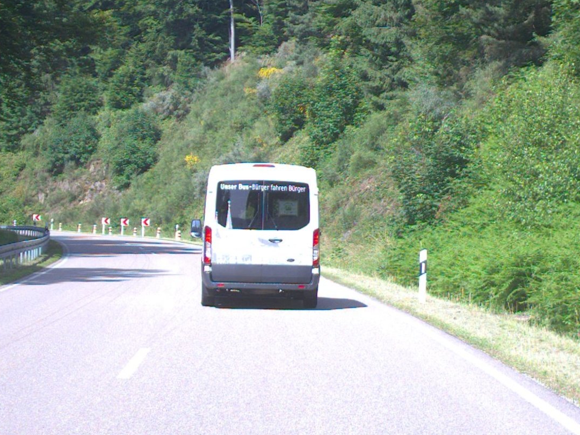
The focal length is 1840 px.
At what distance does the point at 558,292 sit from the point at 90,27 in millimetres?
48718

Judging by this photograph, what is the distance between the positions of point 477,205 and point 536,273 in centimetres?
1700

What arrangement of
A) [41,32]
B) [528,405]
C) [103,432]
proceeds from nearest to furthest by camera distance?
[103,432]
[528,405]
[41,32]

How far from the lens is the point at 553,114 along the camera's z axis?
1615 inches

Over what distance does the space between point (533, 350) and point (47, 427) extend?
351 inches

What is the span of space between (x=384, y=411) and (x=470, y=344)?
26.5ft

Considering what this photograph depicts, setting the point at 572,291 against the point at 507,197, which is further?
the point at 507,197

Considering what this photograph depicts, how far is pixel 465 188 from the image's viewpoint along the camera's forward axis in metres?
52.9

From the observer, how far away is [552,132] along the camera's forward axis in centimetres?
4047

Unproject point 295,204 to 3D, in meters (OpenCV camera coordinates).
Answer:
(0.10, -0.21, 30.20)

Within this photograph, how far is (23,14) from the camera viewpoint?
7144 centimetres

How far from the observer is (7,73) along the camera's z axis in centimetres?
7516

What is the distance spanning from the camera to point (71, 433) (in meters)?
13.2

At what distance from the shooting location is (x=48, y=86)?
251 feet

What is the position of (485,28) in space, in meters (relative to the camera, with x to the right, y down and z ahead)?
(8.44, -8.11, 79.44)

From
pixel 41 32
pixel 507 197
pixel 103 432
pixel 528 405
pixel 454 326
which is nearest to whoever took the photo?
pixel 103 432

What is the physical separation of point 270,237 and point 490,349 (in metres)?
8.67

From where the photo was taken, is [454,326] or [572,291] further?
[572,291]

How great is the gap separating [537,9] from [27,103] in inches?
856

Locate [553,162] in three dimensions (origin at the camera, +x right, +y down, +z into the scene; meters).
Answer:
(5.64, -1.17, 39.29)

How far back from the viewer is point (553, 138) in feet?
134

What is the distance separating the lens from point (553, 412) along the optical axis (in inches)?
588
